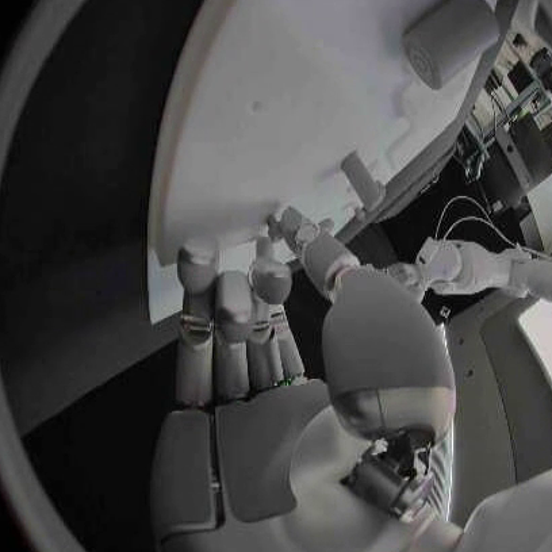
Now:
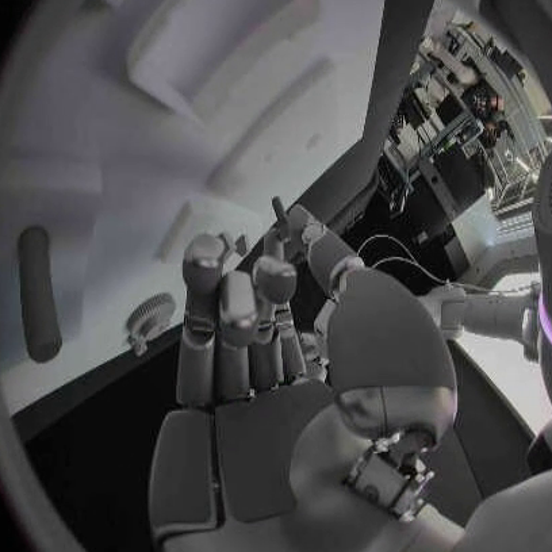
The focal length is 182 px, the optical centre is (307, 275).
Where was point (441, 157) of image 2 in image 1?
[516, 125]
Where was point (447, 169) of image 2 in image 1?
[521, 139]
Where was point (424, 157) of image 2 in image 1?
[499, 124]
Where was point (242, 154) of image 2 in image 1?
[405, 138]
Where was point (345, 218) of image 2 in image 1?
[426, 181]
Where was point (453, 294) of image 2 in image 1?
[522, 256]
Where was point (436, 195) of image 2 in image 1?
[511, 164]
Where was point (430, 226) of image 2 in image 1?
[505, 197]
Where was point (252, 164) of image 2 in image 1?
[405, 142]
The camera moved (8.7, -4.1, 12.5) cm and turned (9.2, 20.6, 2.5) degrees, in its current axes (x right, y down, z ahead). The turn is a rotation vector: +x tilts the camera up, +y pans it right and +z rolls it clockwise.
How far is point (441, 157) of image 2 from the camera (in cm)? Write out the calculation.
Same point in image 1: (516, 125)
Lens distortion: too large to triangulate
Estimated depth ≈ 84.6 cm
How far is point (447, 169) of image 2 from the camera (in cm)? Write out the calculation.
Same point in image 1: (521, 139)
Lens distortion: too large to triangulate
Estimated depth ≈ 83.9 cm
